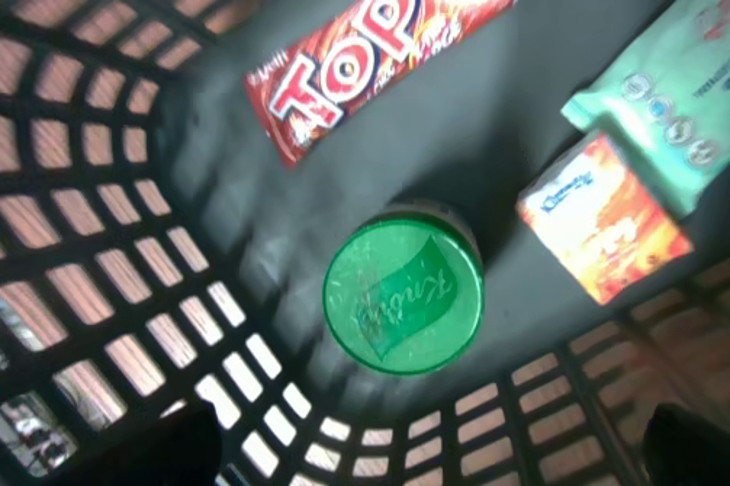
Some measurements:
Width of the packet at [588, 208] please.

5.2 cm.

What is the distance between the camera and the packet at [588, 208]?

22.7 cm.

